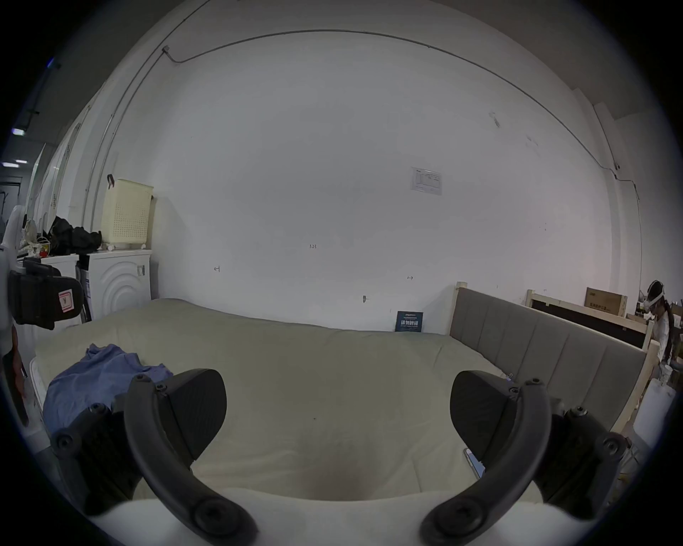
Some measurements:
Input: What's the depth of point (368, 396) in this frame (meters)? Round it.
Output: 0.56 m
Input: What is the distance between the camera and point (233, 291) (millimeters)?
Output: 1188 mm
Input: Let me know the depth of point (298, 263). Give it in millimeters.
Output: 1182 mm
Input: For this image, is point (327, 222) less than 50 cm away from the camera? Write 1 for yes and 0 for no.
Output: 0
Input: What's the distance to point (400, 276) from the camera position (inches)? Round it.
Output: 47 in
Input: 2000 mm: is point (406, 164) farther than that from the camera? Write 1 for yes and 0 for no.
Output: 0
